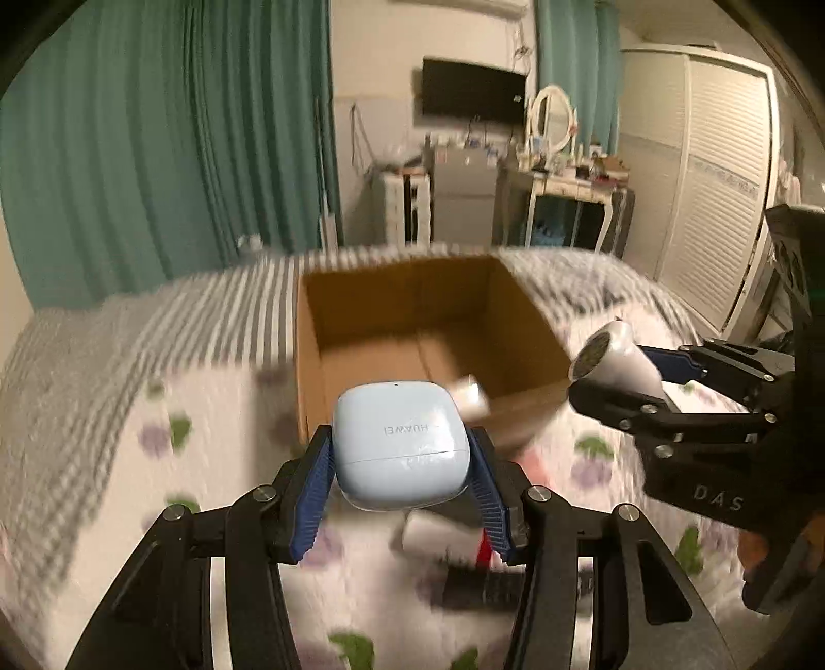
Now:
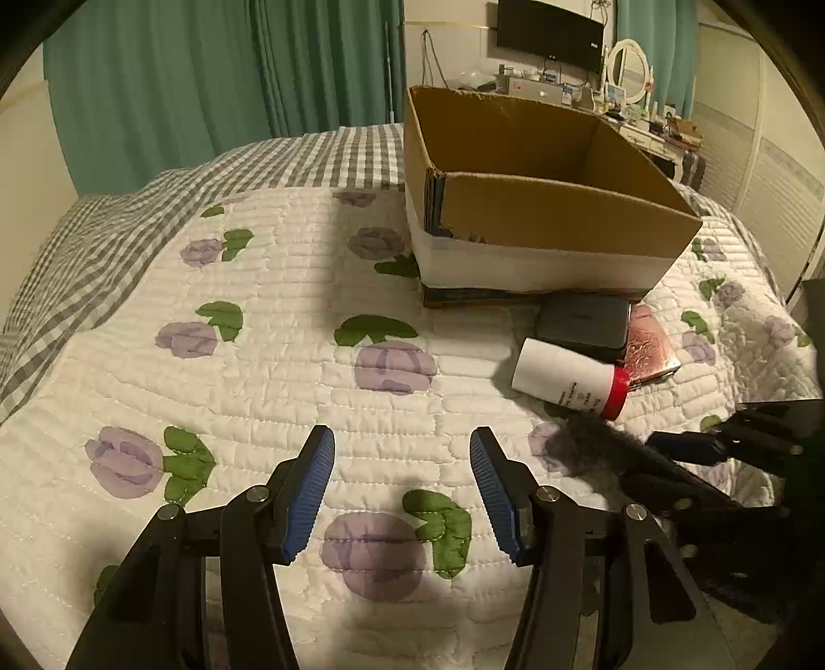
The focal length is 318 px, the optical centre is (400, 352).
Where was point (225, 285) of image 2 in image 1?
[180, 479]
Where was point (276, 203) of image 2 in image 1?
[206, 387]
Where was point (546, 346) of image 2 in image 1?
[425, 523]
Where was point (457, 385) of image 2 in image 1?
[360, 553]
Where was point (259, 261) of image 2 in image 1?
[201, 454]
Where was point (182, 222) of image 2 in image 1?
[132, 401]
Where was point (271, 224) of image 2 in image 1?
[204, 412]
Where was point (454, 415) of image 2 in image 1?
[358, 578]
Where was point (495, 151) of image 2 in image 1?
[392, 312]
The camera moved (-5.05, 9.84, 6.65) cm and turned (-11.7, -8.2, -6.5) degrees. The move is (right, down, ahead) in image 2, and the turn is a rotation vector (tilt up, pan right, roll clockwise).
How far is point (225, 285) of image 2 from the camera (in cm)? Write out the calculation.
Match in image 1: (180, 479)
Lens distortion: too large to triangulate
Depth ~ 21.8 cm
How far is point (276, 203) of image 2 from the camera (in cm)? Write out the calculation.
Match in image 1: (206, 387)
Lens distortion: too large to triangulate
Depth ~ 27.5 cm
